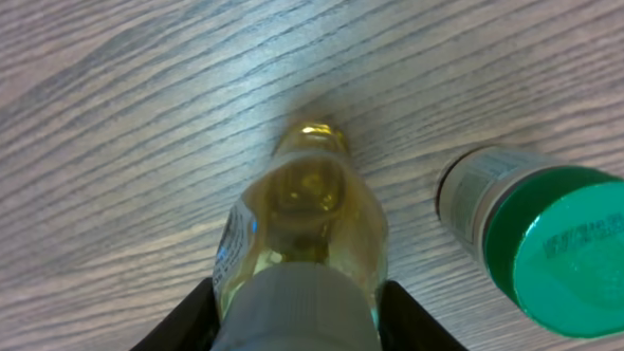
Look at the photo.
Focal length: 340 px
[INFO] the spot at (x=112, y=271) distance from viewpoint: 22.2 cm.
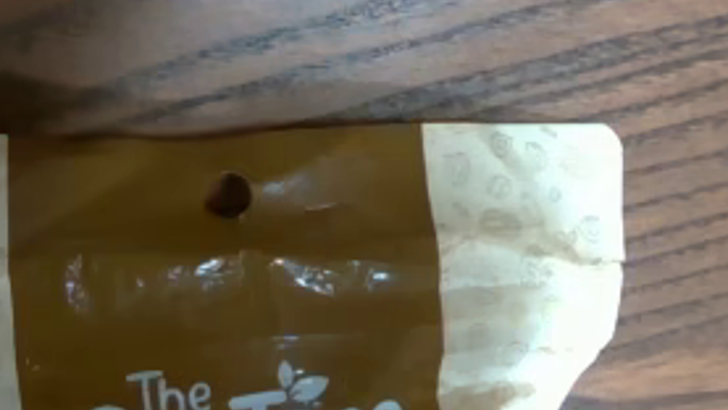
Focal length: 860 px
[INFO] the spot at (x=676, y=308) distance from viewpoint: 18.8 cm.
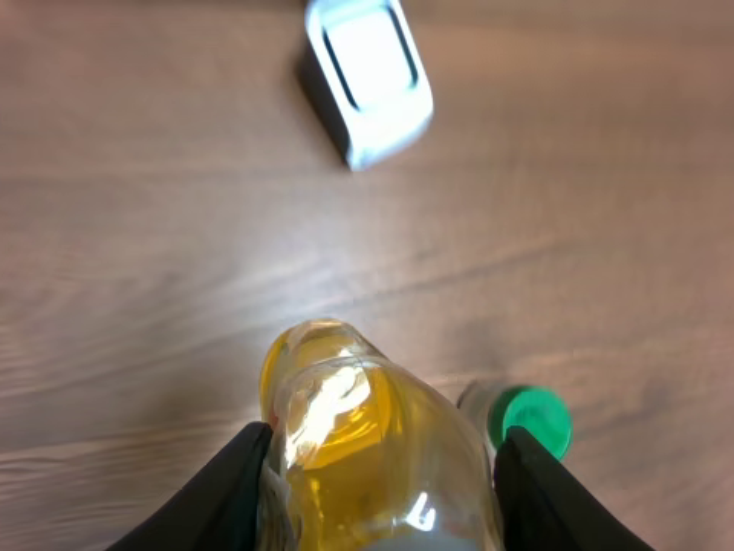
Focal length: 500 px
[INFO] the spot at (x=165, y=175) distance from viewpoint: 43.4 cm.
